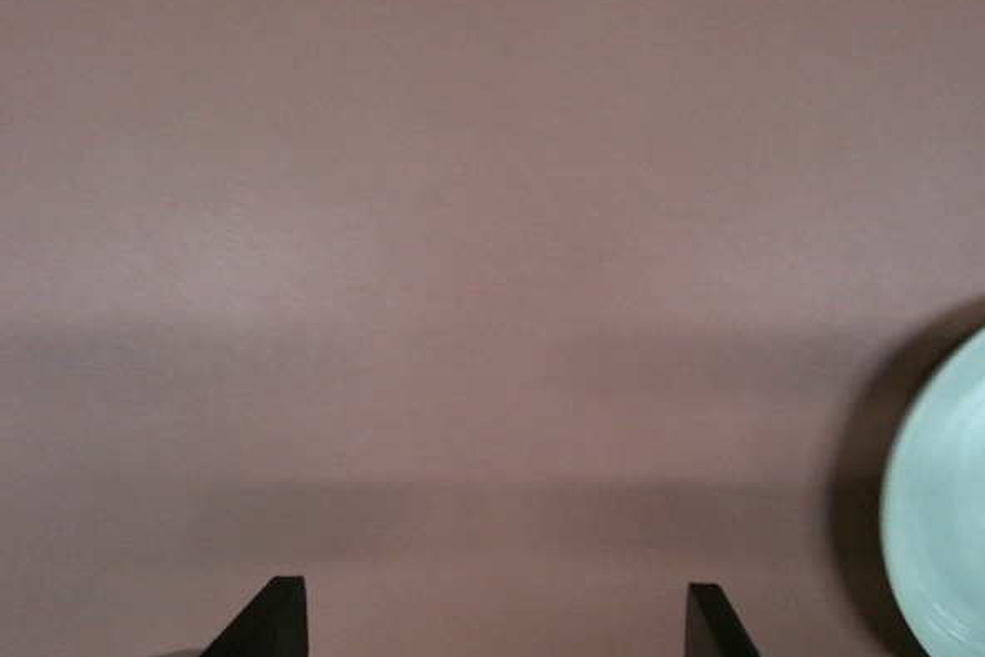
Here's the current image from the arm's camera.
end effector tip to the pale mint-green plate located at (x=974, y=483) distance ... 244 mm
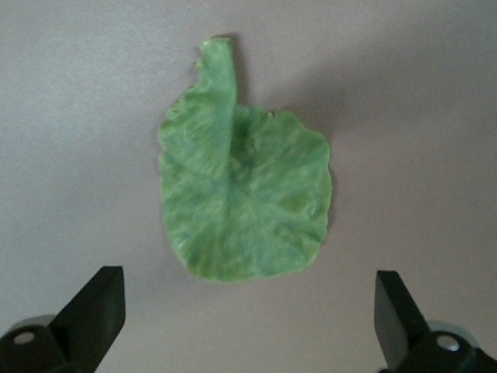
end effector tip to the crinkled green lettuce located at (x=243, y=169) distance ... 96 mm
